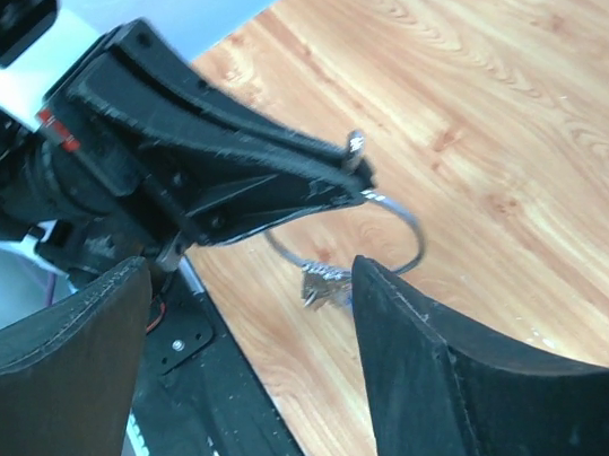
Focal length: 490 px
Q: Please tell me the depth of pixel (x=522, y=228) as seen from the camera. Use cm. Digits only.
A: 45.0
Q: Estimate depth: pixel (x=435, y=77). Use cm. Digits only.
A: 53.9
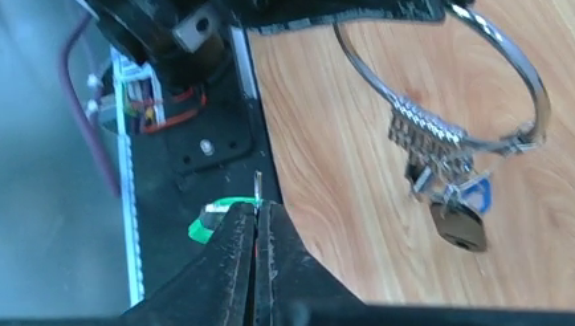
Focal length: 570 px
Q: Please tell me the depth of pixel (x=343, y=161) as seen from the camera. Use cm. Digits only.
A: 43.0
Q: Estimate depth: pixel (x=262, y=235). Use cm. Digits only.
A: 11.7
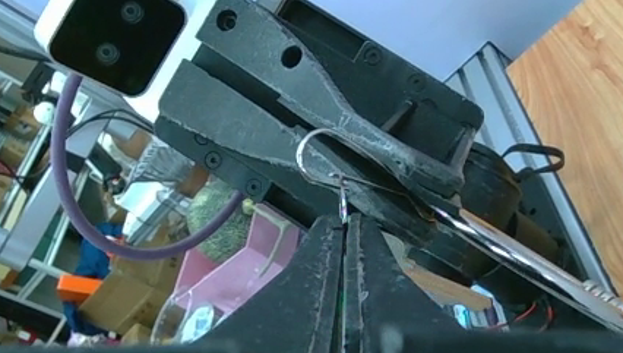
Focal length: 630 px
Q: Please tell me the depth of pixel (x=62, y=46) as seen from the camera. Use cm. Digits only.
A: 22.5
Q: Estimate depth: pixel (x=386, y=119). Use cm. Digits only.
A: 21.4
